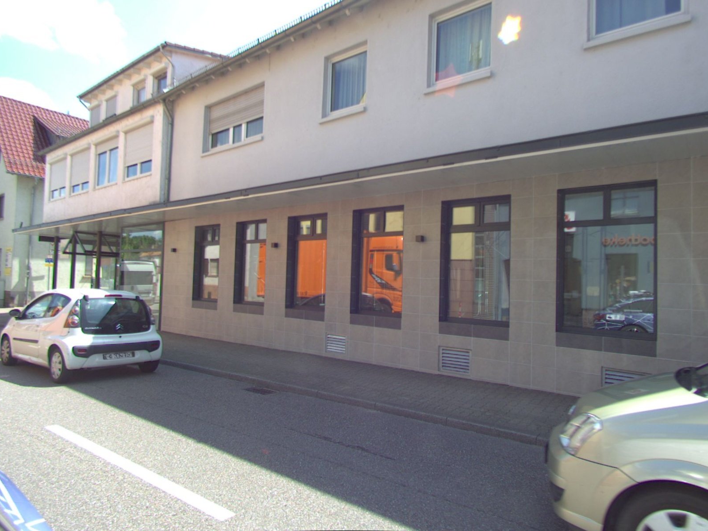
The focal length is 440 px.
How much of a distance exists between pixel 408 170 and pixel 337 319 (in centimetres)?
351

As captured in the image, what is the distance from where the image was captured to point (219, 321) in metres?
11.1

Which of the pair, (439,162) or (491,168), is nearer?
(439,162)

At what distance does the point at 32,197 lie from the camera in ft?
74.9

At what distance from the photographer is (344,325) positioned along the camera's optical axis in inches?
337

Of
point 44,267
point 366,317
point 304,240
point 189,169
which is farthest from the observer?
point 44,267

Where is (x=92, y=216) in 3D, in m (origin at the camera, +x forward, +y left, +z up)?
(15.81, 9.44, 1.72)

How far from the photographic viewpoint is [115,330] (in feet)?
21.2

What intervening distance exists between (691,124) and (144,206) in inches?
522

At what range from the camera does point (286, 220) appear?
9745 mm

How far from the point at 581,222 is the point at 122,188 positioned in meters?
13.7

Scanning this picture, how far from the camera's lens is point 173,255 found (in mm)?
12692

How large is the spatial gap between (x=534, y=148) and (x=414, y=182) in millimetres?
2425

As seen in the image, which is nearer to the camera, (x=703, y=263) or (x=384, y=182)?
(x=703, y=263)

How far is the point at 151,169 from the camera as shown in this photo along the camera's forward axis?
1580cm

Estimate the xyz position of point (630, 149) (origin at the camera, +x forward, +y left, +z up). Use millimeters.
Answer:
(5700, -3554, 1449)

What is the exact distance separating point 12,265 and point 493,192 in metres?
24.8

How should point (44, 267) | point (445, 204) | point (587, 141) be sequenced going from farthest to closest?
point (44, 267) → point (445, 204) → point (587, 141)

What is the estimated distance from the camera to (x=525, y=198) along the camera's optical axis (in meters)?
6.56

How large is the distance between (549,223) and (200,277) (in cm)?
912

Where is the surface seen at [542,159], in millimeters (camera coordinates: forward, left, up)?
(6338, -2702, 1471)

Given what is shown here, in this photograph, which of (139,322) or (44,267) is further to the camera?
(44,267)

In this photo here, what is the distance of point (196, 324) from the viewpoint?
11.8 meters
